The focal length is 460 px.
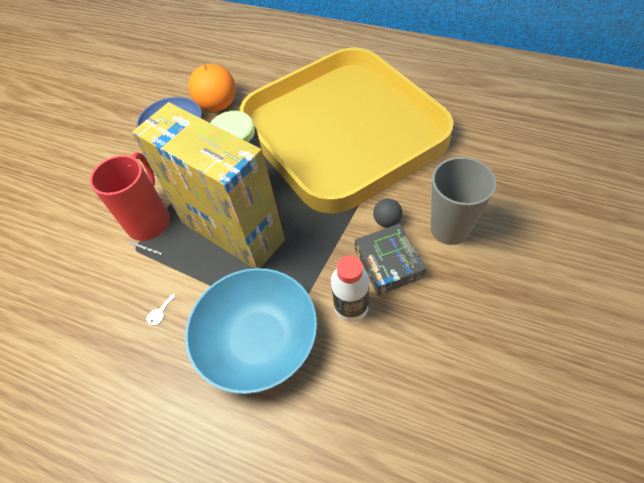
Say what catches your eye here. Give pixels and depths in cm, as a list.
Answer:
- box (213, 182): 51.4 cm
- tray (346, 128): 79.9 cm
- mug (134, 200): 63.3 cm
- cup (463, 188): 64.0 cm

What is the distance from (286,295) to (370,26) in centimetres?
64.2

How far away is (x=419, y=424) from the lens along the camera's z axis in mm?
533

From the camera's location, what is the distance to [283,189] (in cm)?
73.8

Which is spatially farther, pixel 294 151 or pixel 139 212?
pixel 294 151

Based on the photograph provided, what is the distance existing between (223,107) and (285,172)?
20.6cm

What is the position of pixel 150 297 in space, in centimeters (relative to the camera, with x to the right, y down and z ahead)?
(-24.2, 7.9, 65.0)

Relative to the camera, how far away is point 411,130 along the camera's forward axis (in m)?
0.785

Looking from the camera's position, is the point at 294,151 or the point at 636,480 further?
the point at 294,151

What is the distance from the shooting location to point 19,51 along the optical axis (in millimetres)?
1002

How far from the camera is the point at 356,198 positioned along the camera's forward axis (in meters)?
0.694

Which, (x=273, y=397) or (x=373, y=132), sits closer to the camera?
(x=273, y=397)

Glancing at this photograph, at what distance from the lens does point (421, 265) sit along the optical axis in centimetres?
61.5

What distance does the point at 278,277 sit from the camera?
0.609 meters

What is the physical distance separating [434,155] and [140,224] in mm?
464

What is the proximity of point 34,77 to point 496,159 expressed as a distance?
918 mm

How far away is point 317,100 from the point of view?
84.4 centimetres

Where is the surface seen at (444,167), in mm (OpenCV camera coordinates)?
(161, -97, 607)
